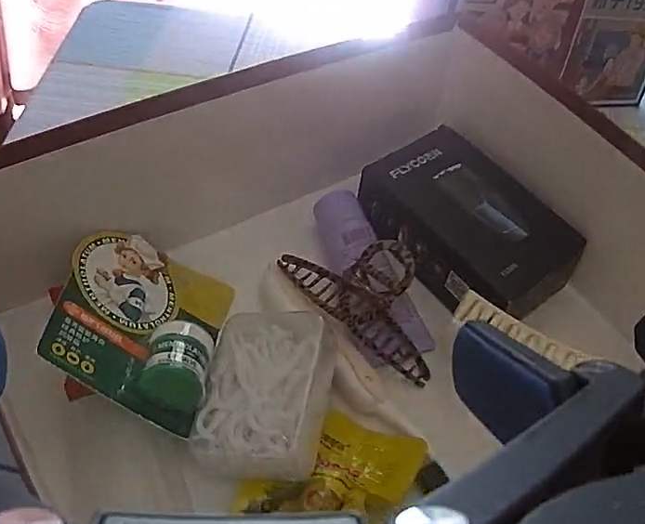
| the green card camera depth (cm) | 34.7 |
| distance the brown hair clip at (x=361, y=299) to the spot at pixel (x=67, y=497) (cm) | 18.4 |
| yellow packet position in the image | (x=347, y=463) |
